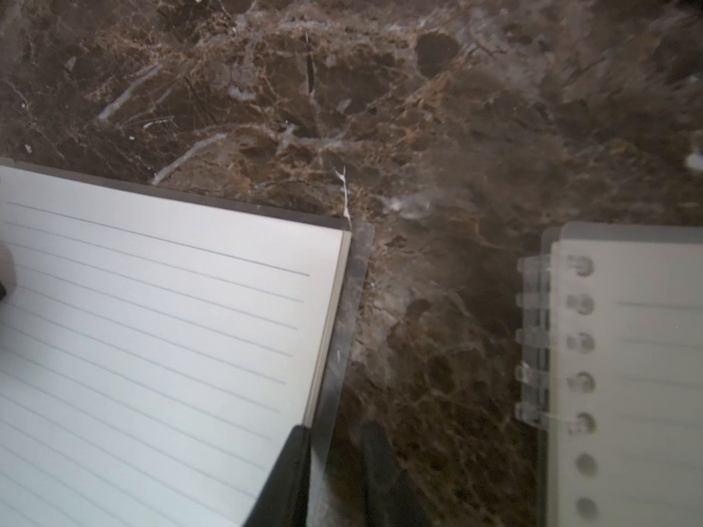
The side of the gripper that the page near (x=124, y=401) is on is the left.
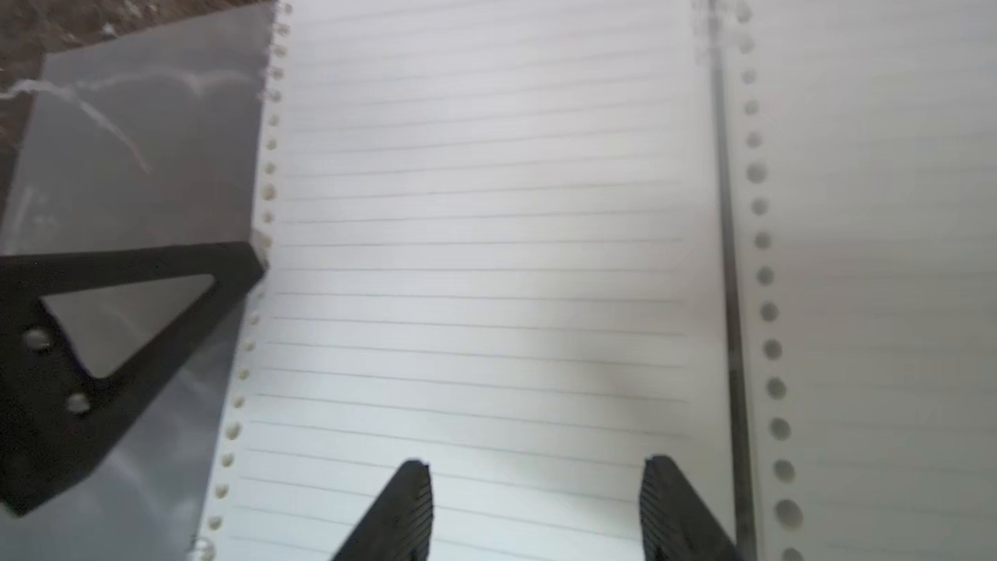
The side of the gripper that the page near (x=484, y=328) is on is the left.
